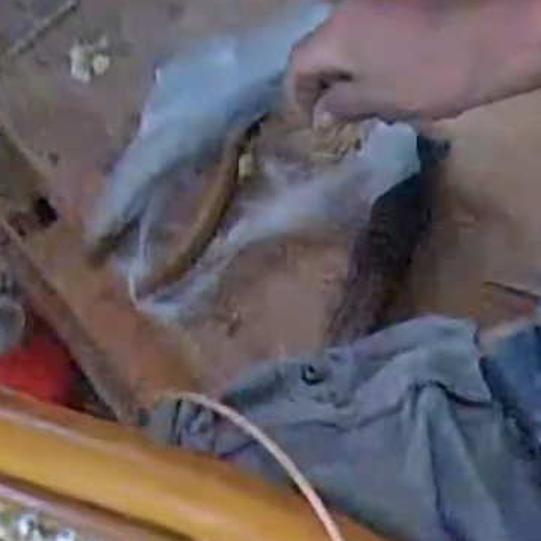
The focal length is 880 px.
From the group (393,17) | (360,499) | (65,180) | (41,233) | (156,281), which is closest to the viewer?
(360,499)

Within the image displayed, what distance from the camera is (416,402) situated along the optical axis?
12.97 inches

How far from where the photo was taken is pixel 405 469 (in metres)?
0.309

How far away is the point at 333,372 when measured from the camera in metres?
0.392

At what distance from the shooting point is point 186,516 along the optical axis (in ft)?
0.985

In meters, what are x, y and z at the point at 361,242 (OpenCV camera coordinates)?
(0.050, -0.015, 0.478)

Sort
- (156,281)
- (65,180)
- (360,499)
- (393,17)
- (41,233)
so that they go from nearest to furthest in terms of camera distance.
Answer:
(360,499) < (393,17) < (156,281) < (65,180) < (41,233)

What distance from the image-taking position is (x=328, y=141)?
0.495 m

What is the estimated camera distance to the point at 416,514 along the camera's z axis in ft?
0.982

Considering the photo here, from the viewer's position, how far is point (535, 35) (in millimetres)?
364

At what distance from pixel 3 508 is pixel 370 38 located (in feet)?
0.797

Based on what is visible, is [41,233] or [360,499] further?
[41,233]

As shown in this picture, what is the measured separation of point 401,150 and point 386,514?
0.246 m

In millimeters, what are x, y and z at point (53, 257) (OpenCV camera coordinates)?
(-136, -8, 561)

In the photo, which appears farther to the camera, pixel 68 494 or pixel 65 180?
pixel 65 180

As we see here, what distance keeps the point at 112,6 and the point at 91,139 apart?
0.097 m

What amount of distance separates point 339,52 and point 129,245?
15.1 cm

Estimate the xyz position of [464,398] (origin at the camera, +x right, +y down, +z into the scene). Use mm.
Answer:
(73, 48, 332)

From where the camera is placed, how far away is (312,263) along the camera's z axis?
47.2 cm

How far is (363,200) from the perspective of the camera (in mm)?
488

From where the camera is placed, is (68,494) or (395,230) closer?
(68,494)

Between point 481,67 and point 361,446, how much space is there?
0.557 ft

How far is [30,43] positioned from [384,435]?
13.70 inches
